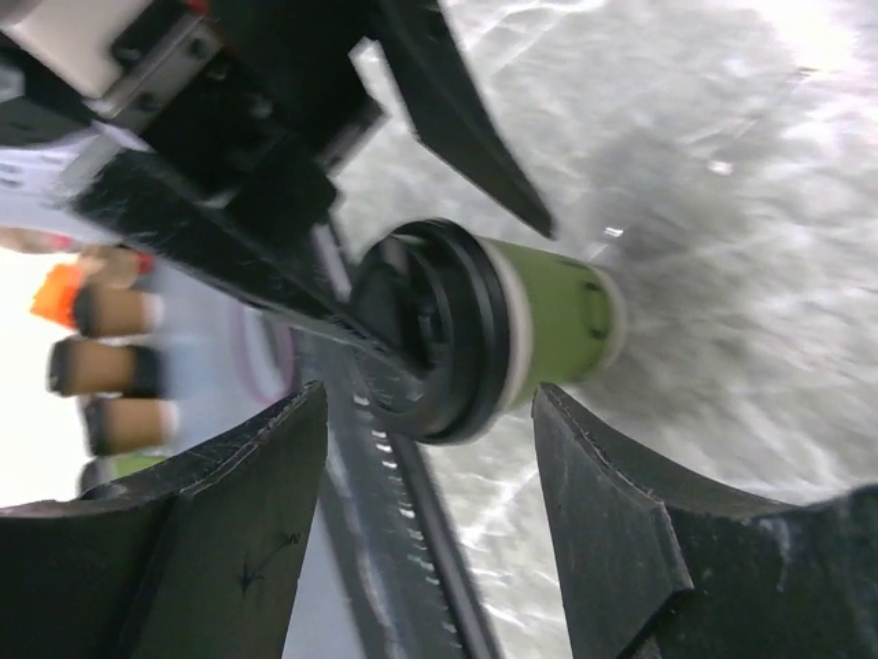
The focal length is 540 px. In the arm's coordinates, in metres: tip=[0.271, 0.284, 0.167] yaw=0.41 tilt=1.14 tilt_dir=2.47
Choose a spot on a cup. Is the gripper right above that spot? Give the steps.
Cup: pixel (501, 319)
Going straight down, the gripper lands at: (675, 377)
Error right in the picture ≈ -0.009 m
Error up in the picture ≈ 0.022 m
Picture right, in the arm's axes = (cos(yaw), sin(yaw)) = (cos(0.41), sin(0.41)) = (0.917, 0.399)
Picture up, in the arm's axes = (-sin(yaw), cos(yaw)) = (-0.399, 0.917)
Move = error right * picture right + error up * picture up = -0.009 * (0.917, 0.399) + 0.022 * (-0.399, 0.917) = (-0.017, 0.017) m
Target = tip + move = (0.271, 0.284) + (-0.017, 0.017) = (0.254, 0.301) m
Length of the move = sqrt((-0.017)^2 + 0.017^2) = 0.024 m
Lined up (within 0.02 m)? 0.024 >= 0.02, so no
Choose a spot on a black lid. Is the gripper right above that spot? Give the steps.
Black lid: pixel (428, 291)
Going straight down, the gripper lands at: (675, 377)
Error right in the picture ≈ -0.031 m
Error up in the picture ≈ 0.032 m
Picture right, in the arm's axes = (cos(yaw), sin(yaw)) = (cos(0.41), sin(0.41)) = (0.917, 0.399)
Picture up, in the arm's axes = (-sin(yaw), cos(yaw)) = (-0.399, 0.917)
Move = error right * picture right + error up * picture up = -0.031 * (0.917, 0.399) + 0.032 * (-0.399, 0.917) = (-0.041, 0.017) m
Target = tip + move = (0.271, 0.284) + (-0.041, 0.017) = (0.230, 0.301) m
Length of the move = sqrt((-0.041)^2 + 0.017^2) = 0.044 m
Lined up (within 0.02 m)? 0.044 >= 0.02, so no
